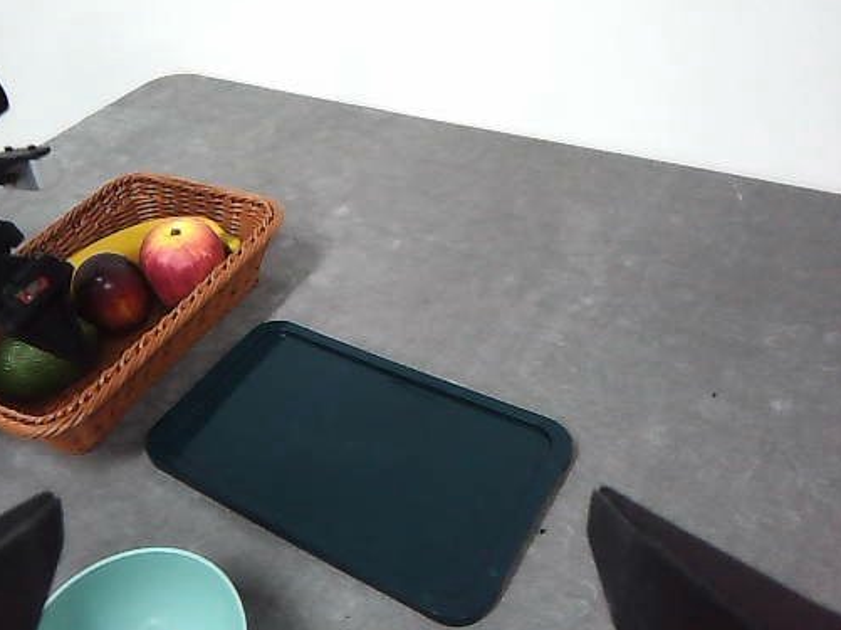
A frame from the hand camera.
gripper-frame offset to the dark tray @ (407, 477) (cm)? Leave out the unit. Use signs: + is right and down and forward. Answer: [+5.3, +19.6, +32.3]
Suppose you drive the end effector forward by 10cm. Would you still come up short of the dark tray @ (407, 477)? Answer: yes
